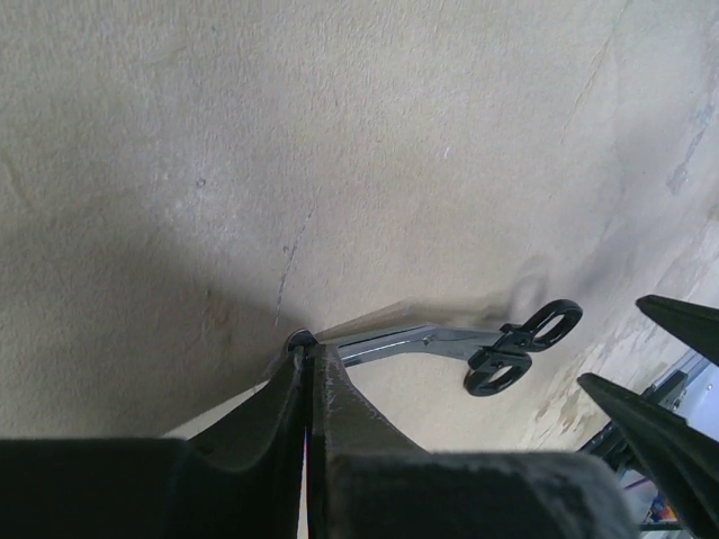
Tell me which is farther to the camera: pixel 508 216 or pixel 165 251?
pixel 508 216

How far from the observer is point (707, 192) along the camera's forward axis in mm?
359

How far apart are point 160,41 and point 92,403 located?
0.273 ft

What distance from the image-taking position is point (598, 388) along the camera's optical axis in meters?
0.21

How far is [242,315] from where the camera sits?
0.13 metres

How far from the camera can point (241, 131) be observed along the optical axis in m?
0.11

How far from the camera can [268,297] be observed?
0.14m

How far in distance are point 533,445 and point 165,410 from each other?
0.938ft

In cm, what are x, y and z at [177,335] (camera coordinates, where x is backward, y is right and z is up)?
(-12.0, -4.6, -1.7)

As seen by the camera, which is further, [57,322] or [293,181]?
[293,181]

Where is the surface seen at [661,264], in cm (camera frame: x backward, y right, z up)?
(-35.6, 21.8, 0.3)

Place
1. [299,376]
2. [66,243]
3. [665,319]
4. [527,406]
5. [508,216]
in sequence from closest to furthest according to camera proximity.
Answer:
[66,243], [299,376], [508,216], [665,319], [527,406]

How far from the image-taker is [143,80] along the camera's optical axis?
9.3cm

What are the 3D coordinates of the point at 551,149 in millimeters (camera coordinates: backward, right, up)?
(-198, 78, 49)

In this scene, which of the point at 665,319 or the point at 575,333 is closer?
the point at 665,319

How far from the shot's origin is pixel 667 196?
0.31m

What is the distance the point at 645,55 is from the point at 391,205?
0.503ft

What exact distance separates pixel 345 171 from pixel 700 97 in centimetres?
25.2

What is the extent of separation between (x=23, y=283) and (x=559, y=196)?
0.665ft

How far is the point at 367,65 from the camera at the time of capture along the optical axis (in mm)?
125

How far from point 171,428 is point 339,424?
67mm

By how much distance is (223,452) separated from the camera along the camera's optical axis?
0.07 meters

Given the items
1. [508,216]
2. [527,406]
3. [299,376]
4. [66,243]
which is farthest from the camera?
[527,406]
